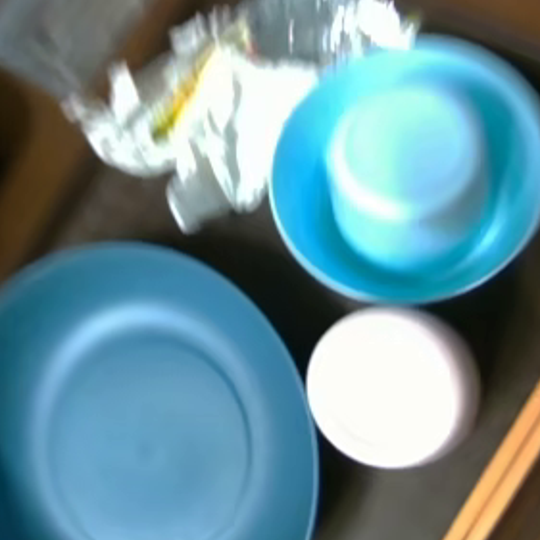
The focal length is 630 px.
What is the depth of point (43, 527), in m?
0.341
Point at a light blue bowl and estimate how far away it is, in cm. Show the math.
Position in the image: (446, 64)
Edge pixels: (374, 55), (453, 294)
Size in pixels = √((453 − 374)² + (294 − 55)²) = 252 px
True size ≈ 11.6 cm
Distance = focal length × true size / size in pixels = 630 × 11.6 / 252 = 29.0 cm
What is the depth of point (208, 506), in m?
0.318
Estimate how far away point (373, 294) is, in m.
0.269
